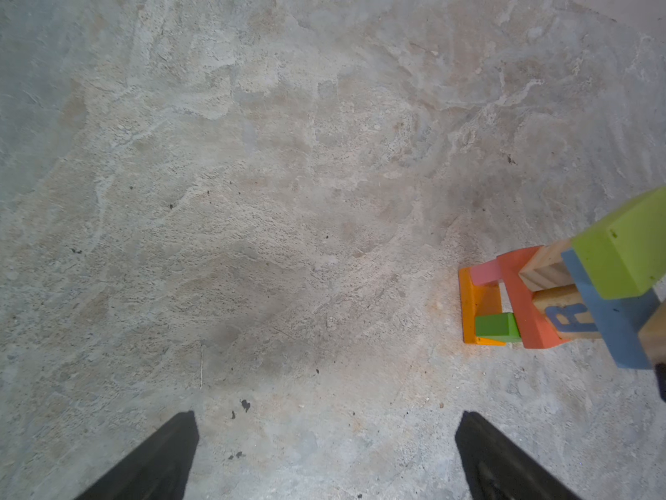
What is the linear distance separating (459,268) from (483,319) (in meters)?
0.05

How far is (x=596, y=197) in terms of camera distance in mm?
322

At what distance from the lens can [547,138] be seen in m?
0.33

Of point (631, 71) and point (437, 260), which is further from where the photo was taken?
point (631, 71)

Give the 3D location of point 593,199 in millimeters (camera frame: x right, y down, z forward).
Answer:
(290, -52, 320)

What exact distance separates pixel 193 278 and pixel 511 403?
0.26 meters

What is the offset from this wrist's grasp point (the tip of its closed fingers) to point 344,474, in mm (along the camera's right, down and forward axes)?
(10, 81, 85)

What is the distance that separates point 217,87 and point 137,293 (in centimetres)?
15.7

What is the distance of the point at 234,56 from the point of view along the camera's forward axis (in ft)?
0.78

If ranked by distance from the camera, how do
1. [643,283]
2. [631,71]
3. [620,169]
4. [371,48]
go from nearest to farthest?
[643,283]
[371,48]
[620,169]
[631,71]

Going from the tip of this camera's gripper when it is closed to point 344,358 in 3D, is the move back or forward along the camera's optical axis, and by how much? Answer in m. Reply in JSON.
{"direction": "forward", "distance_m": 0.105}

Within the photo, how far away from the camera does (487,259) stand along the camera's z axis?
0.26 m

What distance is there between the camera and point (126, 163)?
0.19 metres

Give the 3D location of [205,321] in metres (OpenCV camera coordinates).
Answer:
(-0.083, 0.043, 0.178)

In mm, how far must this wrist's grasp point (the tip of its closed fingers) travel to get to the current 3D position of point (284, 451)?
105

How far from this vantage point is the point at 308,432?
0.580ft

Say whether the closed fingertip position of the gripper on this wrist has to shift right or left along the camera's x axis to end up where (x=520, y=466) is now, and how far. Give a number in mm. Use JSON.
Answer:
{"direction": "right", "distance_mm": 48}

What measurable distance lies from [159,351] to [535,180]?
1.204 feet

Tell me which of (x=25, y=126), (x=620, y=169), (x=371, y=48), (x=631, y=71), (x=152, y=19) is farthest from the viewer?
(x=631, y=71)

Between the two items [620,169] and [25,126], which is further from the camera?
[620,169]

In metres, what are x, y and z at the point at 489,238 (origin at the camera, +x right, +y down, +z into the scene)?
(0.144, -0.009, 0.263)

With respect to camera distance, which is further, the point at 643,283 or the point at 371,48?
the point at 371,48

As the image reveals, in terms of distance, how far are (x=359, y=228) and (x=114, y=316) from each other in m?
0.17

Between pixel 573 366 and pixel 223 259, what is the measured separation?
0.31m

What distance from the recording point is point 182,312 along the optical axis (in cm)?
17.6

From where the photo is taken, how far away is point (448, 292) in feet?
0.77

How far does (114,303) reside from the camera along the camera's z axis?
16.7 cm
